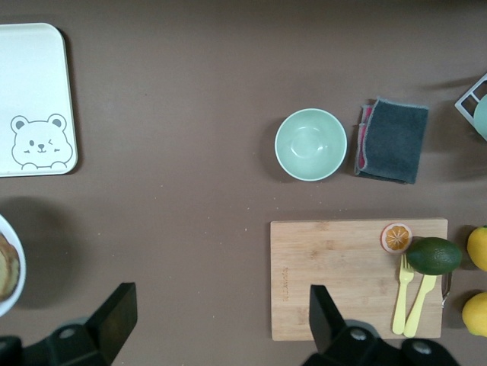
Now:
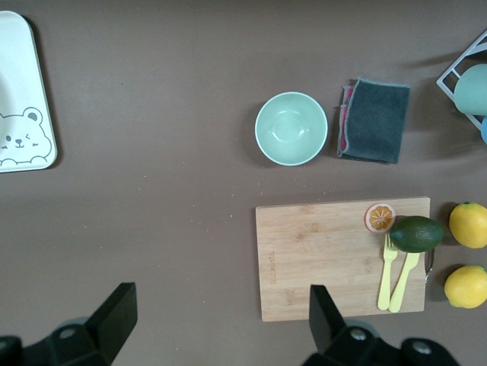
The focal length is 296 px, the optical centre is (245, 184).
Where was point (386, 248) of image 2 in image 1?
[402, 270]
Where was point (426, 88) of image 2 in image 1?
[444, 110]
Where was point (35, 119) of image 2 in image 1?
[59, 125]
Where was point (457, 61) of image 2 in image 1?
[476, 85]
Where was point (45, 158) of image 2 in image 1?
[65, 163]
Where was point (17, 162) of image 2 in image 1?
[37, 167]
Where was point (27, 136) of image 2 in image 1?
[50, 142]
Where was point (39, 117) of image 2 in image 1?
[63, 124]
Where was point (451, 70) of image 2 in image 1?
[470, 94]
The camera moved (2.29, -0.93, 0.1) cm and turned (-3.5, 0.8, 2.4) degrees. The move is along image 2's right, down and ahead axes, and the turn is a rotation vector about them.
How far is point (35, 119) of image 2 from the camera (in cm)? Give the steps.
In image 1: (59, 125)
Lens distortion: small
Without the rotation = (59, 125) rotated by (3.5, -0.8, -2.4) degrees = (48, 113)
Parallax in x = 48 - 35 = 13 px
Pixels from centre = 48 - 245 = -197 px
Depth = (focal length * move right - pixels from centre * move ahead) / parallax = (296 * 2.29 - (-197) * 0.1) / 13 = (677.84 - (-19.7)) / 13 = 697.54 / 13 = 53.7 cm
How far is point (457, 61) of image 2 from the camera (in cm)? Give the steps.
In image 1: (476, 85)
Lens distortion: small
Without the rotation = (476, 85) rotated by (3.5, -0.8, -2.4) degrees = (470, 56)
Parallax in x = 470 - 457 = 13 px
Pixels from centre = 470 - 245 = 225 px
Depth = (focal length * move right - pixels from centre * move ahead) / parallax = (296 * 2.29 - 225 * 0.1) / 13 = (677.84 - 22.5) / 13 = 655.34 / 13 = 50.4 cm
